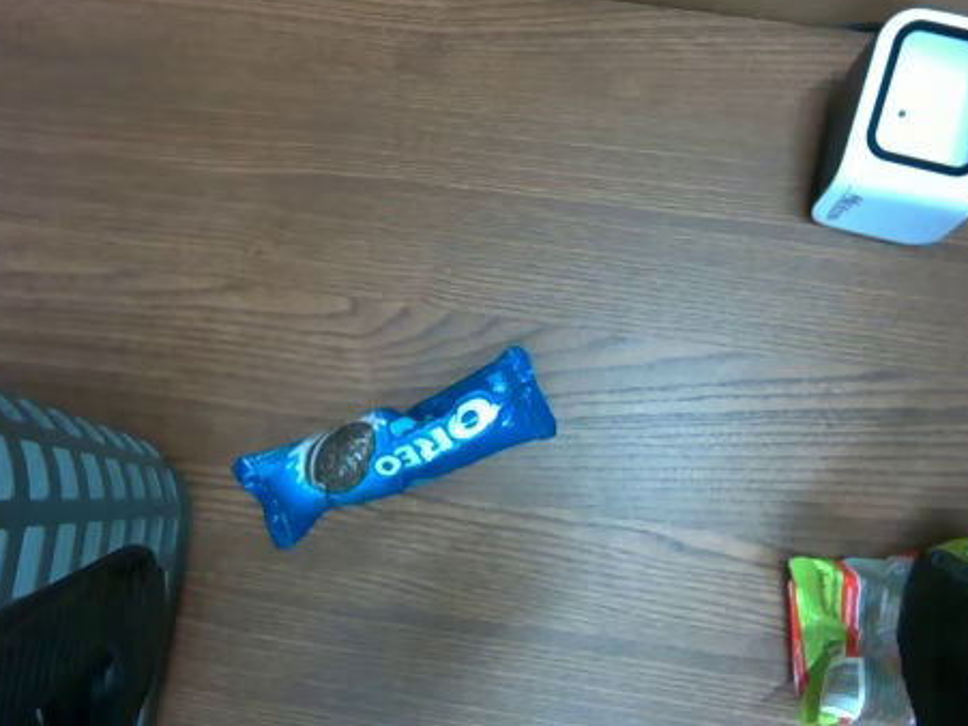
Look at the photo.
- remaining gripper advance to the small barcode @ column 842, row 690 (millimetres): 201
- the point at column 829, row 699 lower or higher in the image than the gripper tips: lower
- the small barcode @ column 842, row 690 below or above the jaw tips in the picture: below
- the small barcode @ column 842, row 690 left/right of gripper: right
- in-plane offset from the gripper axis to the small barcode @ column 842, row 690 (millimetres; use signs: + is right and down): [185, 286]
